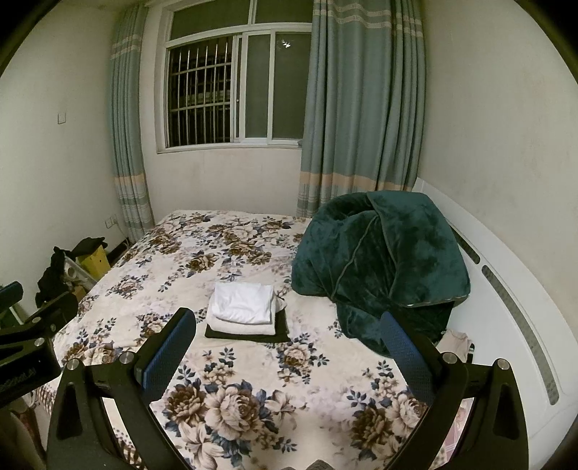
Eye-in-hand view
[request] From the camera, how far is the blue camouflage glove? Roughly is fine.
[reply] I can't see the blue camouflage glove here.
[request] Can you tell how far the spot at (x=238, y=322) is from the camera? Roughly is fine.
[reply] approximately 897 mm
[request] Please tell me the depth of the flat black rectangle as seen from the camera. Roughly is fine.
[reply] approximately 953 mm
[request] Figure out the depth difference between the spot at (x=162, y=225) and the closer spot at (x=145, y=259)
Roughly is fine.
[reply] approximately 415 mm
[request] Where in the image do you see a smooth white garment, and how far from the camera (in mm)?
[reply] (x=243, y=302), 943 mm
